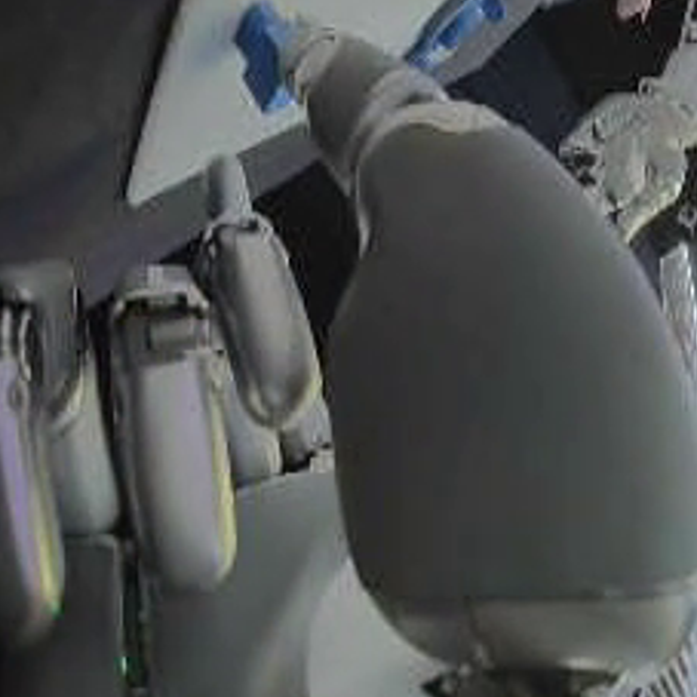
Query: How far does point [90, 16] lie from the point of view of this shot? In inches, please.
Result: 3.1
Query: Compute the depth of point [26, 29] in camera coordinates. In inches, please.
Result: 2.6
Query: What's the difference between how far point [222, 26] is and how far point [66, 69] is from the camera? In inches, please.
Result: 1.0
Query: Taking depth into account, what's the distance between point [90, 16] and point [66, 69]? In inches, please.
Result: 0.6
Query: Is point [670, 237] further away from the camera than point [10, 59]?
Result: yep
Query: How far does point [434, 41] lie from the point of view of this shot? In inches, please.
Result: 10.2
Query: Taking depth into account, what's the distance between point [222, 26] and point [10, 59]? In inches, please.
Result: 2.6
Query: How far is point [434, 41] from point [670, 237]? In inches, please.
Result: 111.6
